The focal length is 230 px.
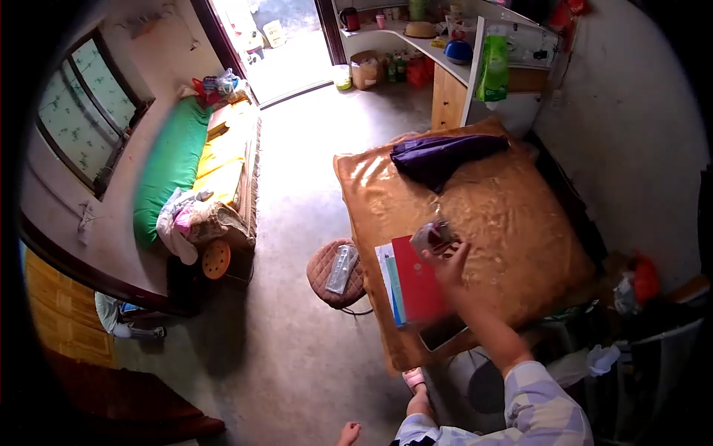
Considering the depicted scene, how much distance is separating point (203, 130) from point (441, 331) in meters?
2.792

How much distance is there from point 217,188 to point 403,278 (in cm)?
166.1

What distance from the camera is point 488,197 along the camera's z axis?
2.534 feet

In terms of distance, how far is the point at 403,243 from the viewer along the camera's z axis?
0.614m

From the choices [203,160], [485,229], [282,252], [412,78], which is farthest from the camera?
[412,78]

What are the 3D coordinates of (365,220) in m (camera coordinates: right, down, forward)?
(-0.012, -0.007, 0.783)

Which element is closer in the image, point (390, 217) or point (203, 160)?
point (390, 217)

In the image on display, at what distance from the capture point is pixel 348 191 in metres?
0.848

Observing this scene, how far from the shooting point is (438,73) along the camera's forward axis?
134.4 cm

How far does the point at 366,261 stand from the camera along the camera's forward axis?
71.8 cm

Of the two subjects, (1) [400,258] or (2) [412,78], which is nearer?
(1) [400,258]

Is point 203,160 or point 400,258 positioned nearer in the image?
point 400,258

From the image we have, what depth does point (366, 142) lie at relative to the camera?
2.145 m

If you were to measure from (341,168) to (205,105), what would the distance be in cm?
250.7

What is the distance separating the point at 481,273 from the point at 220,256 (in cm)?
155.9

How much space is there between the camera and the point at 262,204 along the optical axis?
1.878m

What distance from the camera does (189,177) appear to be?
1.626 meters

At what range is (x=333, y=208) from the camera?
1754 millimetres

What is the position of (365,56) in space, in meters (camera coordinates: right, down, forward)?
(-0.042, -2.042, 2.279)

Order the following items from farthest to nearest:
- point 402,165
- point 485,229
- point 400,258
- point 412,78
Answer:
point 412,78 > point 402,165 > point 485,229 > point 400,258

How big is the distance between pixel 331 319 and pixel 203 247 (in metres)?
1.026

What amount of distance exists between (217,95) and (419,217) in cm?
282.0

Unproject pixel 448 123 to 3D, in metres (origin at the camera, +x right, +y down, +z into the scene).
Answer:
(0.586, -0.726, 1.508)
